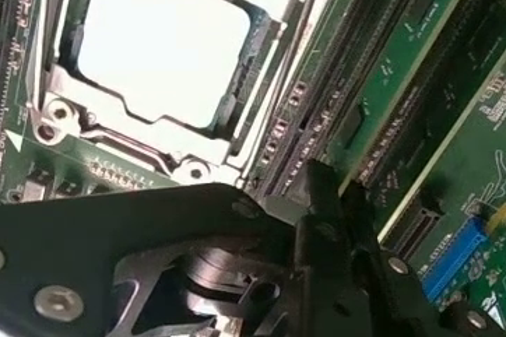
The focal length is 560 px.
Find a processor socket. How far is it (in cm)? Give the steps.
Pixel: (190, 0)
Opposite edges: (49, 18), (304, 47)
Span in the image = sqrt((304 - 49)**2 + (47 - 18)**2) = 257 px
True span ~ 7.6 cm
Depth = focal length * true span / span in the image = 560 * 7.6 / 257 = 16.6 cm
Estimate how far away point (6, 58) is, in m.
0.172
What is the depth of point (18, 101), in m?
0.180
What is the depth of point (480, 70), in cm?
13.3
